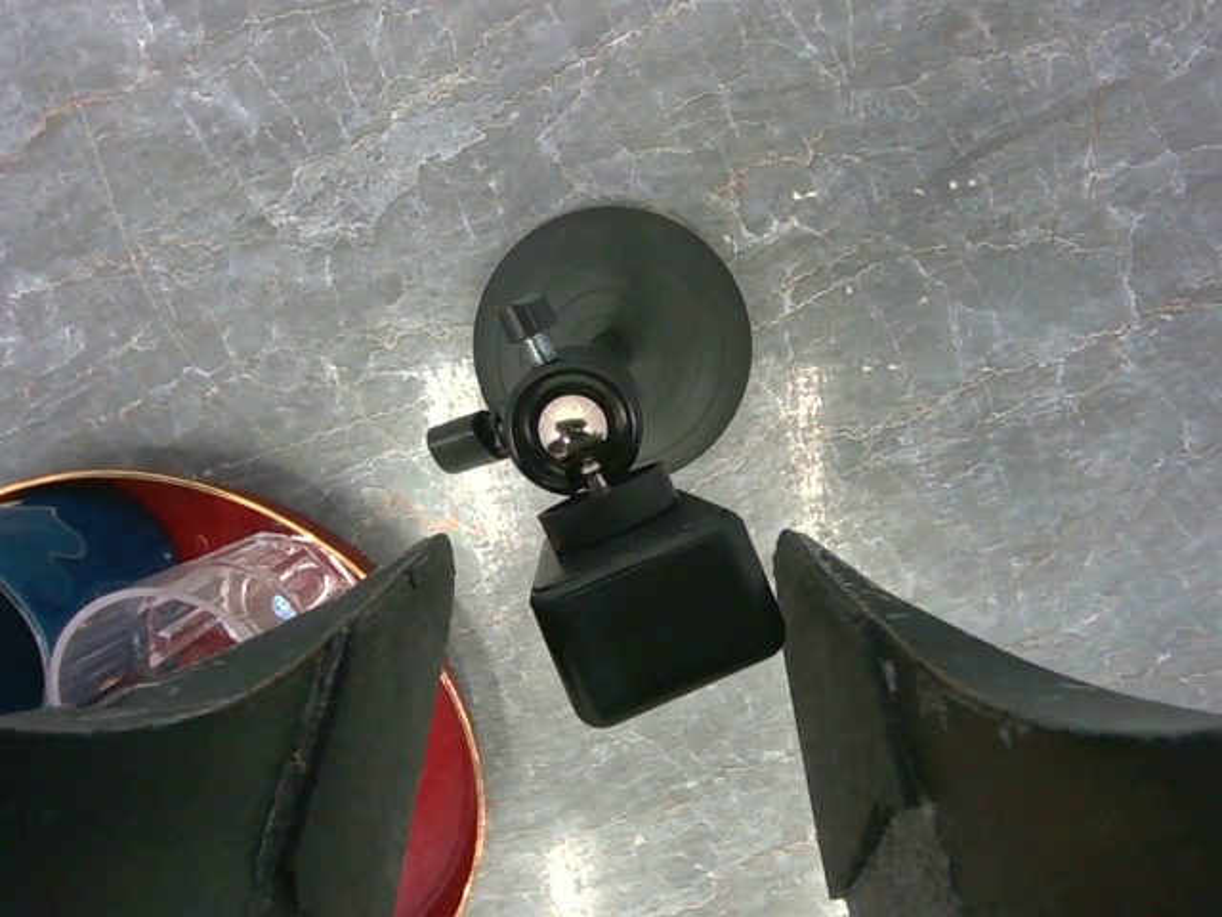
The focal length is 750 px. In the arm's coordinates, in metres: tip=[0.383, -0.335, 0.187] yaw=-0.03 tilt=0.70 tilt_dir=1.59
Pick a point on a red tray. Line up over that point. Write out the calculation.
Red tray: at (205, 516)
Where the gripper would land: (614, 554)
Offset right in the image ≈ -0.191 m
Offset up in the image ≈ -0.037 m, after correcting for the viewing angle (in raw pixels, the point is above the landing spot)
Image right, in the arm's axes = (cos(yaw), sin(yaw)) = (cos(-0.03), sin(-0.03)) = (1.000, -0.030)
Image up, in the arm's axes = (-sin(yaw), cos(yaw)) = (0.030, 1.000)
Move = offset right * image right + offset up * image up = -0.191 * (1.000, -0.030) + (-0.037) * (0.030, 1.000) = (-0.192, -0.031) m
Target = tip + move = (0.383, -0.335) + (-0.192, -0.031) = (0.191, -0.366) m
Distance to move = sqrt((-0.192)^2 + (-0.031)^2) = 0.194 m
Lined up before the move (within 0.02 m)? 0.194 >= 0.02, so no
